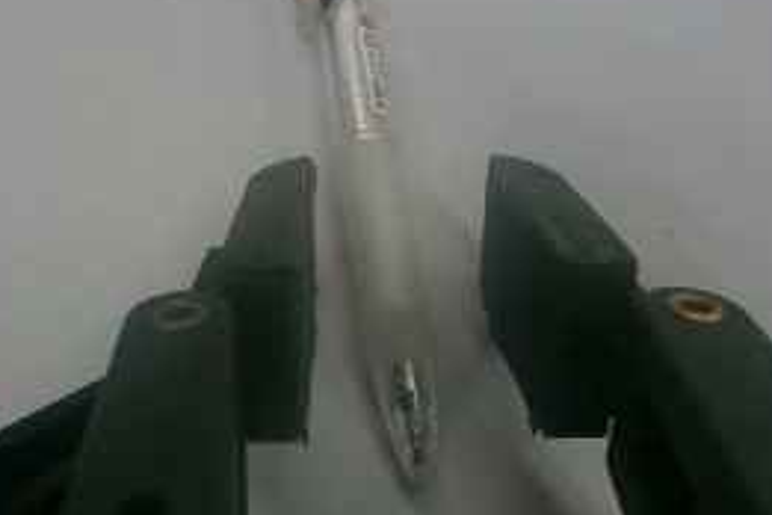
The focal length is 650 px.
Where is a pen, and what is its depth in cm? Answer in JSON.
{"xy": [391, 300], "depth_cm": 9.8}
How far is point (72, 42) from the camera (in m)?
0.133
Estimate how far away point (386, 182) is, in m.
0.108
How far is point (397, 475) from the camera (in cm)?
9.6
